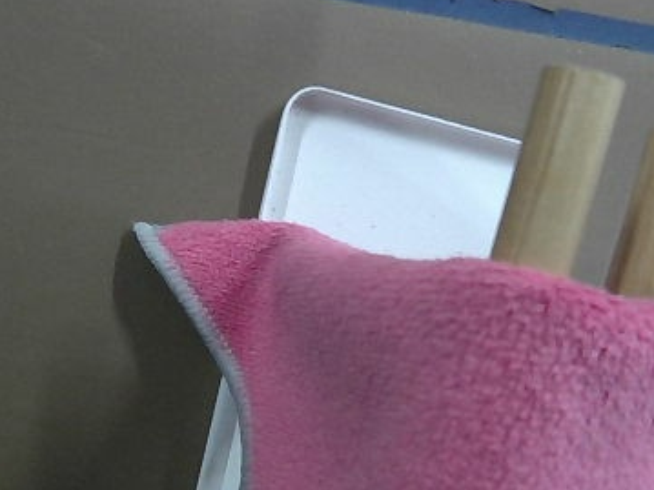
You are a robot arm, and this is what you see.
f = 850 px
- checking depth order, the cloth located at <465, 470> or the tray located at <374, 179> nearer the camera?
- The cloth.
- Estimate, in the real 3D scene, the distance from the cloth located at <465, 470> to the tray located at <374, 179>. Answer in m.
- 0.152m.
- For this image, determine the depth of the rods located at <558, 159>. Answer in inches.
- 6.1in.
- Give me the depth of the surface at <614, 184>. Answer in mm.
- 309mm.
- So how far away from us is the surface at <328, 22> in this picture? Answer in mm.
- 284mm.
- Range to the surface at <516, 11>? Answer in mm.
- 297mm.
